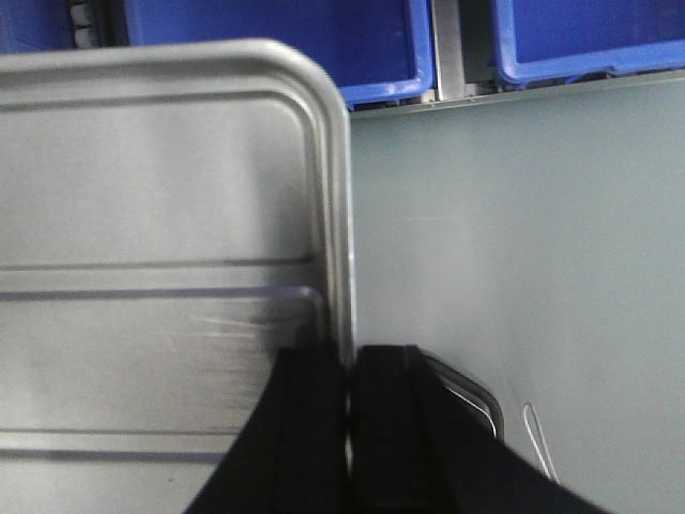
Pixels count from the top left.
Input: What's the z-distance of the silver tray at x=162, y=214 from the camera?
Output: 126mm
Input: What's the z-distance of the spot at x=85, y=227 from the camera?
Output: 128mm
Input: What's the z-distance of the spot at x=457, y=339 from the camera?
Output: 987mm
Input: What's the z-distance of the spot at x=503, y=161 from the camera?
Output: 948mm
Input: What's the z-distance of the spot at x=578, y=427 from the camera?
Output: 970mm
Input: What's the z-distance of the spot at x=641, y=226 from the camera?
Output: 942mm
